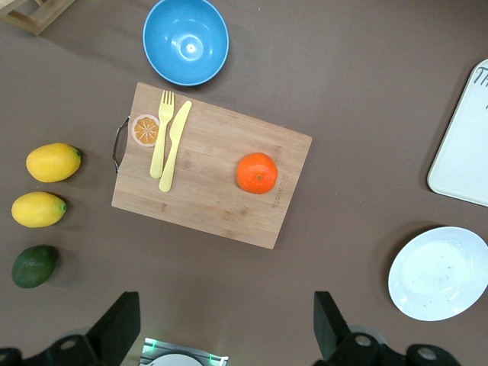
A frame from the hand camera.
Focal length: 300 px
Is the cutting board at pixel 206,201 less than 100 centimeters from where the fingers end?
yes
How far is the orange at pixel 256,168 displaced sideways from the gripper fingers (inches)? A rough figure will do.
Roughly 1 inch right.
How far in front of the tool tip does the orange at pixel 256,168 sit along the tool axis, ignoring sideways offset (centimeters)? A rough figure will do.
I'd say 34 centimeters.
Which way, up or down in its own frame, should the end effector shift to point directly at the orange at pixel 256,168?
Move up.
